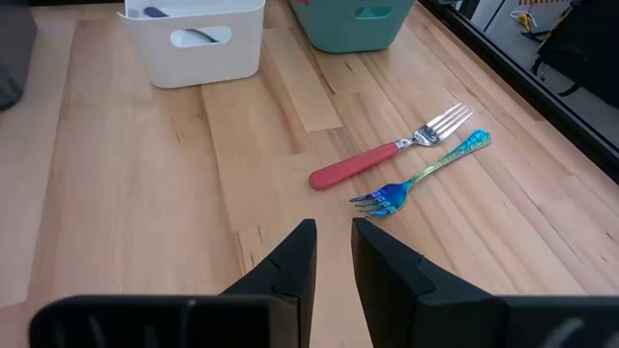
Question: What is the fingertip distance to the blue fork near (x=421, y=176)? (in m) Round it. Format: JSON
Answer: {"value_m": 0.22}

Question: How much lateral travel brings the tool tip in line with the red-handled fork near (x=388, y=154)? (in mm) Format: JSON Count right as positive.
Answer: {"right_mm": 68}

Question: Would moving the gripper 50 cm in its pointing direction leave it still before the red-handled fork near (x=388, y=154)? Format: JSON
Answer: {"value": false}

